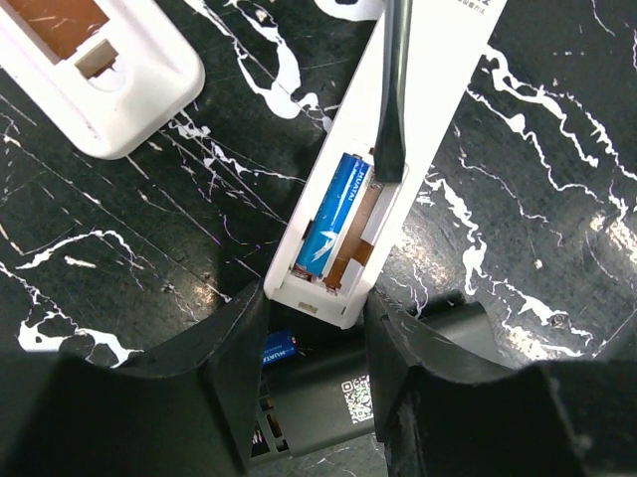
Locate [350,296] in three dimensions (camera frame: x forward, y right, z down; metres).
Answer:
(0.124, 0.010, 0.017)

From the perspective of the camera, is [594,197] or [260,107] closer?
[260,107]

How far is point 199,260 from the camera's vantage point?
5.83 inches

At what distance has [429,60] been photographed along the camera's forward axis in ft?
0.40

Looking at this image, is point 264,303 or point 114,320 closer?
point 264,303

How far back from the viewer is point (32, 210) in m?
0.14

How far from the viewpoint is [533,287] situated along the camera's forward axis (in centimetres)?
16.6

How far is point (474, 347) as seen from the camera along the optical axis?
0.493 feet

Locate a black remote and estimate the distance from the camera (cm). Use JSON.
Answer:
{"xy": [338, 393], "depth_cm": 14.6}

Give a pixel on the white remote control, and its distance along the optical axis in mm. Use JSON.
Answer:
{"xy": [430, 109], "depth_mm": 125}

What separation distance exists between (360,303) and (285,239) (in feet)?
0.11

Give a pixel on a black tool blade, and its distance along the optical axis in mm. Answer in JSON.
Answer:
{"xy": [390, 99], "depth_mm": 122}

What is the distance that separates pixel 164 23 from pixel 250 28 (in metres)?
0.03

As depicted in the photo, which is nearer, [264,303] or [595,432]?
[595,432]

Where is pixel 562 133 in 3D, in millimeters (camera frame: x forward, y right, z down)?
(156, 99, -44)

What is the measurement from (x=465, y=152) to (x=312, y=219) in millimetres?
69

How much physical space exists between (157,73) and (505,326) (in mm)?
165

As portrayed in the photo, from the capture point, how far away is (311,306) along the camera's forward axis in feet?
0.45

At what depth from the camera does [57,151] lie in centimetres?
13.6

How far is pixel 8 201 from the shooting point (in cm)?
13.7
